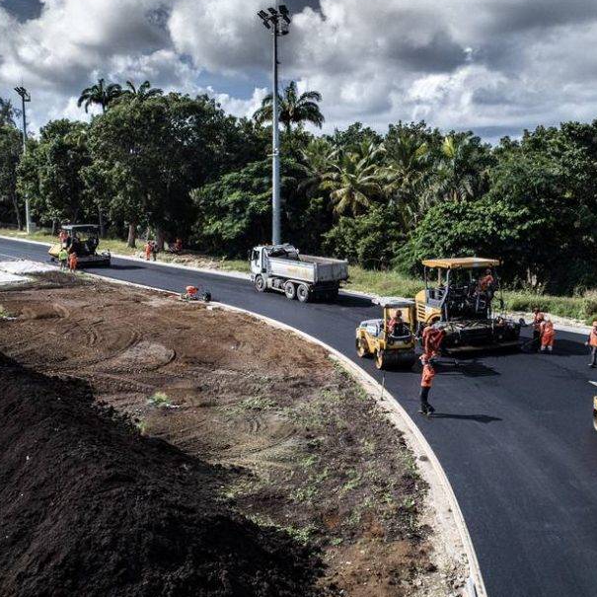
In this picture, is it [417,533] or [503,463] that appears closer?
[417,533]

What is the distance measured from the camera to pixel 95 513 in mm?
7114

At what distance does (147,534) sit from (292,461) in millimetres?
4223

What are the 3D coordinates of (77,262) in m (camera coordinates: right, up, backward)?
(-13.60, 2.19, -35.81)

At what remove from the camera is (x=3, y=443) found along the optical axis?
9.70m

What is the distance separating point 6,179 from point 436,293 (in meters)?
57.5

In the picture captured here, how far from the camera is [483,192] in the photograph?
3232 cm

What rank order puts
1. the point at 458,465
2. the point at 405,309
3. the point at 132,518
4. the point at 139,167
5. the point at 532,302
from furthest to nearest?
the point at 139,167 > the point at 532,302 > the point at 405,309 > the point at 458,465 > the point at 132,518

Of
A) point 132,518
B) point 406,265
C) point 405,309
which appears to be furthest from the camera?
point 406,265

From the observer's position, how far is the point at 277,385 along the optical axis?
14.9 meters

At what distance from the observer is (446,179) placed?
32.5 meters

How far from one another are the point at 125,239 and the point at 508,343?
4410 centimetres

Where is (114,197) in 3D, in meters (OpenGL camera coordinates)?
(-13.09, 7.18, -41.43)

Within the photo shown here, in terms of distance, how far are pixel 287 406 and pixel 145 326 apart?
9.26 m

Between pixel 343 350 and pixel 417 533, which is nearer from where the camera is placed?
pixel 417 533

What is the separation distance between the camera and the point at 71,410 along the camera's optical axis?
35.7 ft

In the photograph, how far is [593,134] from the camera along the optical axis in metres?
28.4

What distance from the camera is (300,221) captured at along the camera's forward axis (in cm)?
3971

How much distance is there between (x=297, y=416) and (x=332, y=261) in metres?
14.0

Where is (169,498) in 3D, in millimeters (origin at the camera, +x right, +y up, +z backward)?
(-1725, -2671, -7812)

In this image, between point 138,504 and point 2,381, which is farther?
point 2,381

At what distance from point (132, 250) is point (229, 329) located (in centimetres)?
2708

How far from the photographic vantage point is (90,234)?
37.4 meters
